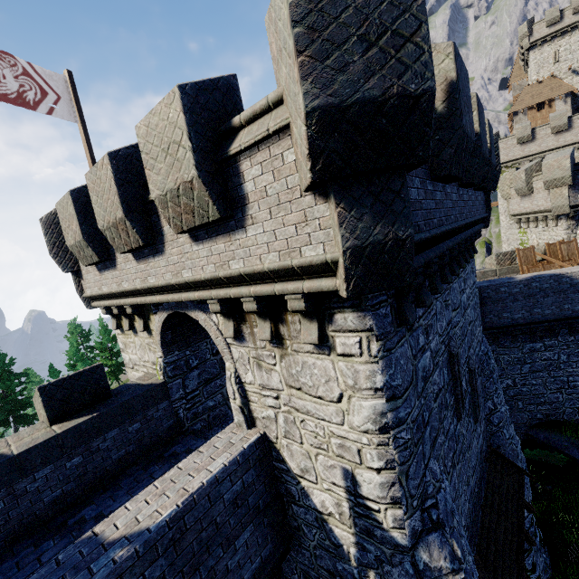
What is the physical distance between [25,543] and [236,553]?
422 cm

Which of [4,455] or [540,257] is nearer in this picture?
[4,455]

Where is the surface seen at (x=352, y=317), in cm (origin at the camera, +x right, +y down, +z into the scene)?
(90, 40, 415)

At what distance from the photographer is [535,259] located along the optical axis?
19.3 metres

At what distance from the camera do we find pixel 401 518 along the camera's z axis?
4535mm

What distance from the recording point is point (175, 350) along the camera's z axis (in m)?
8.40

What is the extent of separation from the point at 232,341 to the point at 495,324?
16954mm

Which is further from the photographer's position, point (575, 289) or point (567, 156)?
point (567, 156)

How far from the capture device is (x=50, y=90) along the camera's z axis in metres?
8.55

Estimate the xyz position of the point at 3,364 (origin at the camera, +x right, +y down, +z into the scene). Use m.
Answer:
(-30.99, 8.08, 31.33)

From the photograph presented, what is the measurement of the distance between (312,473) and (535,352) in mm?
18339

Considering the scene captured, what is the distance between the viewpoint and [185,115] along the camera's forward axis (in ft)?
12.9

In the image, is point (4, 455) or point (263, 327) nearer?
point (263, 327)

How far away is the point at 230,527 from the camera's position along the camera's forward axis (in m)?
5.21

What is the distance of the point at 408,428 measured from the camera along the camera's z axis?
15.0 feet

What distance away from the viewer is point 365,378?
14.0ft

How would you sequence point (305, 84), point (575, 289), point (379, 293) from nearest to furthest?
1. point (305, 84)
2. point (379, 293)
3. point (575, 289)

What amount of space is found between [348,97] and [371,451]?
472 centimetres

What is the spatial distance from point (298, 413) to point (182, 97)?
5303 mm

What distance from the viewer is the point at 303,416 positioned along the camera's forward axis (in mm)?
5227

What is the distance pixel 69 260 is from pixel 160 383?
5140 millimetres

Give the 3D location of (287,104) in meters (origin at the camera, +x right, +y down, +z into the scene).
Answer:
(-0.03, -2.16, 3.38)

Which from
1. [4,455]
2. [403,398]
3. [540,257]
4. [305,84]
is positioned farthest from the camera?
[540,257]
